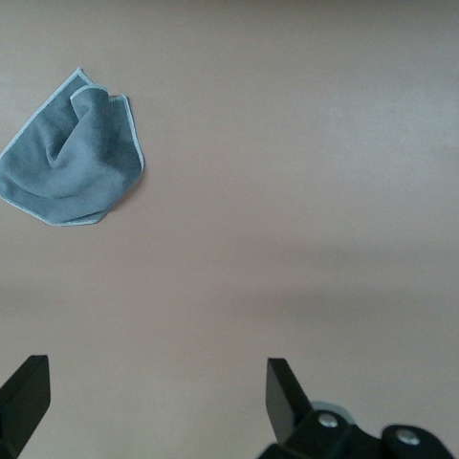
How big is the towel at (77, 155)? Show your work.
True size ≈ 22.9 cm
Edge pixels: (30, 213), (126, 97)
Size in the image = √((126 - 30)² + (213 - 97)²) = 151 px
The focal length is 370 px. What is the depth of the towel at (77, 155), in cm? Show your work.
Distance = focal length × true size / size in the image = 370 × 22.9 / 151 = 56.1 cm
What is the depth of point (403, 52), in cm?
52.9
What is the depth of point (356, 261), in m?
0.58
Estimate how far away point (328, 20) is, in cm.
52.2
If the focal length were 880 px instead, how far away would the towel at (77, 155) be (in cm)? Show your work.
Distance = focal length × true size / size in the image = 880 × 22.9 / 151 = 133.5 cm
